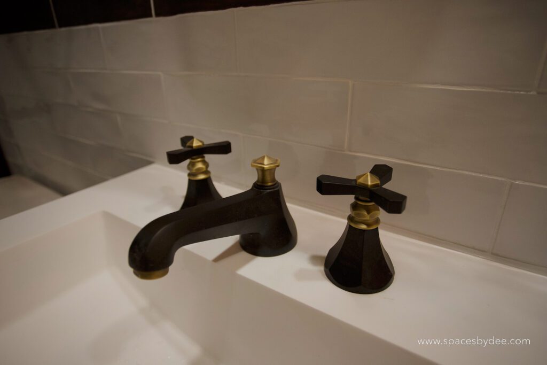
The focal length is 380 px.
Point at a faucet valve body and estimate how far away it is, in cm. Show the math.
Position in the image: (361, 231)
Edge pixels: (358, 293), (374, 164)
Size in the image = √((374 - 358)² + (293 - 164)²) = 130 px
Real size ≈ 9.1 cm
Depth = focal length · real size / size in the image = 380 · 9.1 / 130 = 26.6 cm
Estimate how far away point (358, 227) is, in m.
0.263
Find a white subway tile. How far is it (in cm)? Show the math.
Position in the image: (420, 184)
Edge pixels: (245, 154), (497, 217)
Size in the image = √((497 - 245)² + (217 - 154)²) = 260 px
Real size ≈ 21.5 cm
Depth = focal length · real size / size in the image = 380 · 21.5 / 260 = 31.4 cm
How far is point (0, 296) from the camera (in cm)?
33.5
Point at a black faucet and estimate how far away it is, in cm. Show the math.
Position in the image: (219, 223)
Edge pixels: (129, 255), (286, 204)
Size in the image = √((286 - 129)² + (255 - 204)²) = 165 px
Real size ≈ 12.0 cm
Depth = focal length · real size / size in the image = 380 · 12.0 / 165 = 27.6 cm
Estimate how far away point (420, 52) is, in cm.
27.6
